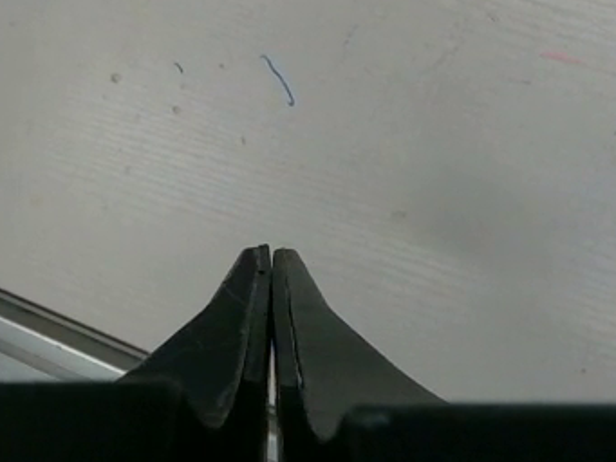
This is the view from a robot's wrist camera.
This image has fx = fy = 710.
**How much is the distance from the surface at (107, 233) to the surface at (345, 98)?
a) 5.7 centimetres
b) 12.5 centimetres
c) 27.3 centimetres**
b

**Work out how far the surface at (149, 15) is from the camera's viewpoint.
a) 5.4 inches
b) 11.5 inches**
b

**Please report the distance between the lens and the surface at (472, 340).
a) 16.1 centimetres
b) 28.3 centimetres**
b

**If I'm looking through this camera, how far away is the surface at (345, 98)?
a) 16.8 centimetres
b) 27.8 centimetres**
b

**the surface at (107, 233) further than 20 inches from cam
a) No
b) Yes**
a

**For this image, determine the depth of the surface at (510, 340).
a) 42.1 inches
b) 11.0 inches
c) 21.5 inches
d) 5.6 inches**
b

